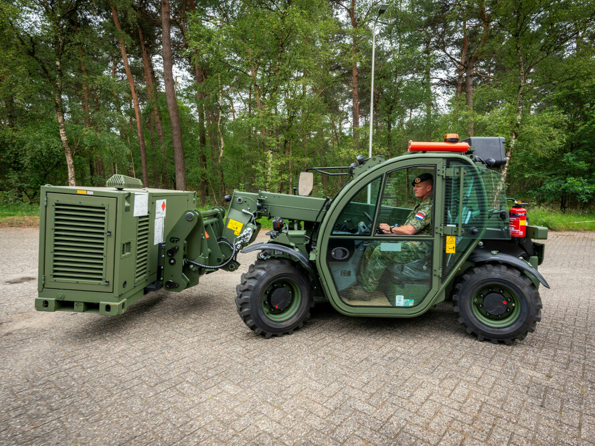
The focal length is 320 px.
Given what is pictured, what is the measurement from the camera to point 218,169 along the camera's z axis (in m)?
21.2

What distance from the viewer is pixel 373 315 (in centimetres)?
352

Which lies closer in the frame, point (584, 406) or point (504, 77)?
point (584, 406)

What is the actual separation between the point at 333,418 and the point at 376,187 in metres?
2.18

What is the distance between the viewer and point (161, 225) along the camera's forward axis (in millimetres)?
4152

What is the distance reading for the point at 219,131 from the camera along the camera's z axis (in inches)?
777

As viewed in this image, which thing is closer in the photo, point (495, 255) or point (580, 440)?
point (580, 440)

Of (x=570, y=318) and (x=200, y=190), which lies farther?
(x=200, y=190)

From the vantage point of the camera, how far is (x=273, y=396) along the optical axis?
251 cm

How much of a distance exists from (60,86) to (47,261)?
1524cm

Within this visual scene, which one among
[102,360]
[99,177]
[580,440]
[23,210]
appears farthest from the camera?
[99,177]

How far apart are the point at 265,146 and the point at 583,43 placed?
46.5 ft

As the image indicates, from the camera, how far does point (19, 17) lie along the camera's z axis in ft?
42.0

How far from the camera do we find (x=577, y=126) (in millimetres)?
17799

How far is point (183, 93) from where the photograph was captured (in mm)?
18881

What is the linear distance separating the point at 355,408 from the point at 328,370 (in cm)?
53

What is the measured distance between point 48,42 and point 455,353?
1914 centimetres

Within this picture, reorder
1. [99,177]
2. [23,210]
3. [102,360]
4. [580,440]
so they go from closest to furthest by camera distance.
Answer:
[580,440] → [102,360] → [23,210] → [99,177]

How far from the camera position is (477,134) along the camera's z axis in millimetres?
16247

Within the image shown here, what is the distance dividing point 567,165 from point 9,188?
30.2 m

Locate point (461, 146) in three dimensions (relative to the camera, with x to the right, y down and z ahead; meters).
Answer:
(1.75, -0.81, 3.46)

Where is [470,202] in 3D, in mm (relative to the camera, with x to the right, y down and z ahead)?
(1845, -221, 3466)

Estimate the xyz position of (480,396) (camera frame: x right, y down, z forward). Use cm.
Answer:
(143, 136, 253)
